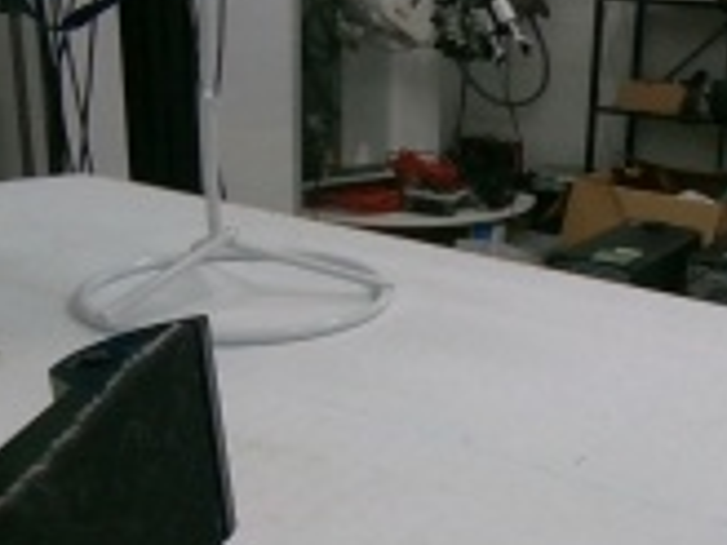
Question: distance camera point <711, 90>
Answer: It's roughly 296.8 centimetres from the lens.

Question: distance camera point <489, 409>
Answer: It's roughly 33.2 centimetres from the lens.

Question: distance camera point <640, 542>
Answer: It's roughly 24.4 centimetres from the lens.

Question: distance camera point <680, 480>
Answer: It's roughly 27.7 centimetres from the lens.

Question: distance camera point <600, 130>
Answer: It's roughly 348.2 centimetres from the lens.

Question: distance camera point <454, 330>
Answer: It's roughly 41.7 centimetres from the lens.

